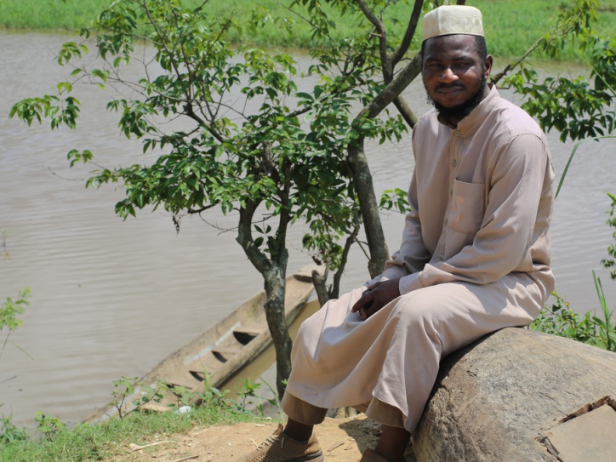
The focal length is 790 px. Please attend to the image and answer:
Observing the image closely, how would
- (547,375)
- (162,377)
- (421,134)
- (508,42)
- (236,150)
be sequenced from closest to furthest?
(547,375) → (421,134) → (236,150) → (162,377) → (508,42)

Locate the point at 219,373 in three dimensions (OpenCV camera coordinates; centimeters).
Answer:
(-67, 108, 607)

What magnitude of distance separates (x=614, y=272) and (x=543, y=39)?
9.12 feet

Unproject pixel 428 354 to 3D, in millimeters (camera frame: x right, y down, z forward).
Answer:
(373, 382, 2446)

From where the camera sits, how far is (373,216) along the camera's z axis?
467 centimetres

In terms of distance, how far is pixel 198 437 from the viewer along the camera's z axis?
11.7 ft

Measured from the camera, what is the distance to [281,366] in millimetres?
4807

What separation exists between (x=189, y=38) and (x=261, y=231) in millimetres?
1192

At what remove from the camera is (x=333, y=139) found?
4.87m

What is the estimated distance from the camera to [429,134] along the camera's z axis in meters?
2.90

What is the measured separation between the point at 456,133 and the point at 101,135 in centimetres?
1068

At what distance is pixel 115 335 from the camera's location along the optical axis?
7089 millimetres

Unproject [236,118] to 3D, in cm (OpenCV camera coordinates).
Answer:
(-113, -178, 1261)

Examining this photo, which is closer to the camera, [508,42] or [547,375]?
[547,375]

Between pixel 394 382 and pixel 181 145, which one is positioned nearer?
pixel 394 382

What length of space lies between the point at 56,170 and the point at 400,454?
31.8 ft

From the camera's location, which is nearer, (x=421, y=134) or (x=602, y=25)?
(x=421, y=134)

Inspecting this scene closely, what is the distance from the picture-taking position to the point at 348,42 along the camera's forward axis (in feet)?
16.6

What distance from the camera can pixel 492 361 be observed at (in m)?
2.45

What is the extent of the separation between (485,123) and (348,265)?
5467mm

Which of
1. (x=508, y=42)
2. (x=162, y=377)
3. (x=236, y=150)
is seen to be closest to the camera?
(x=236, y=150)

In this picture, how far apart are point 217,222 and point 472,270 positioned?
6610 mm

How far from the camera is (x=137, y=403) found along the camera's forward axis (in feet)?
15.2
